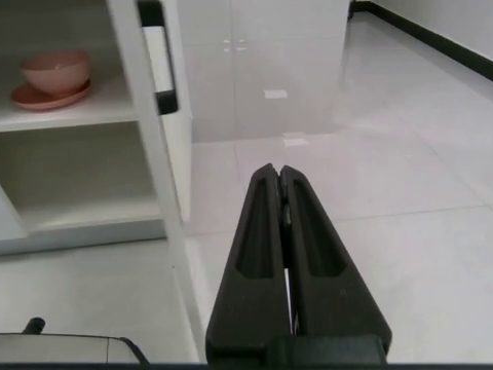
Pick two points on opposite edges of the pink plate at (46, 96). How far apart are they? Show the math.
Physical size: about 15.8 cm
Edge pixels: (10, 98), (87, 94)
Size in pixels = sqrt((87 - 10)^2 + (98 - 94)^2) = 77 px
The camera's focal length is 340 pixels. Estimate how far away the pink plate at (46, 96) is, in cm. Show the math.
Distance from the camera = focal length * physical size / size in pixels = 340 * 15.8 / 77 = 69.8 cm
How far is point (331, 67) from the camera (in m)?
1.267
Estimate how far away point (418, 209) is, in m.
1.012
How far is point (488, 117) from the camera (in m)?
1.383
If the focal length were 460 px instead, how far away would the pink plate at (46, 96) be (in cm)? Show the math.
Distance from the camera = focal length * physical size / size in pixels = 460 * 15.8 / 77 = 94.4 cm
